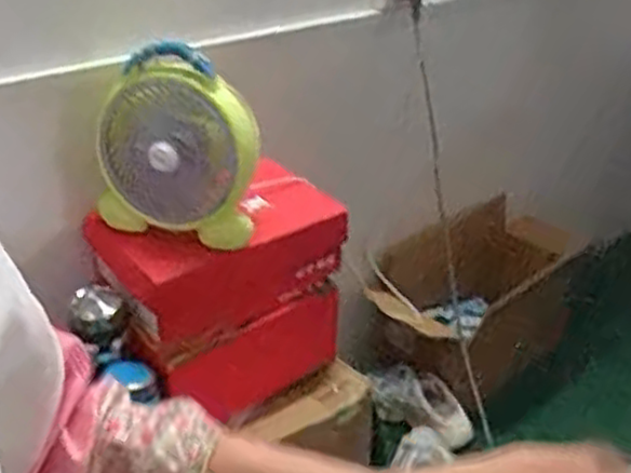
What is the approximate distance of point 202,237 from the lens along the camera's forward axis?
42.00 inches

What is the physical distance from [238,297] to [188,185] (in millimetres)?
168

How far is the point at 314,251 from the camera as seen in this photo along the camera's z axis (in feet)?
3.877

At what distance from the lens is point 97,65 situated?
0.997 m

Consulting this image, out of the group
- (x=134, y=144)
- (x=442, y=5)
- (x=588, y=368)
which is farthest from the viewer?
(x=588, y=368)

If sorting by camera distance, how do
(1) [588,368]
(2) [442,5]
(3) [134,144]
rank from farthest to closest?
1. (1) [588,368]
2. (2) [442,5]
3. (3) [134,144]

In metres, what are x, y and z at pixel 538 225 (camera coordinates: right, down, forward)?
(0.406, -0.021, 1.455)

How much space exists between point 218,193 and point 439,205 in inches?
25.11

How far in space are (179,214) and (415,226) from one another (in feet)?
2.233

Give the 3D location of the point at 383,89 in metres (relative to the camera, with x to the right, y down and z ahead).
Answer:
(0.136, -0.298, 1.600)

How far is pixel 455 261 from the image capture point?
1.562 m

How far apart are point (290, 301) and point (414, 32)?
63.5 cm

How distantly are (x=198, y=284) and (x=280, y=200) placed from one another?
0.200 m

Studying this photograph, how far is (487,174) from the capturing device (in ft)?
4.866

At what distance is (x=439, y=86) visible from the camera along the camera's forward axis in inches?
60.38

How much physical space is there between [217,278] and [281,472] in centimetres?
69.7

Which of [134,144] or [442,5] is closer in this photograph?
[134,144]

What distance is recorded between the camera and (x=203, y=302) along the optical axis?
106.9 cm

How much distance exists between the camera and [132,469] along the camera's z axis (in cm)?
36.8

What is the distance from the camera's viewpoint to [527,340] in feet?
5.183

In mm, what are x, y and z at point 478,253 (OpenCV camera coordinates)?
(312, 32, 1531)

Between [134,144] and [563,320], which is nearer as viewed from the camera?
[134,144]
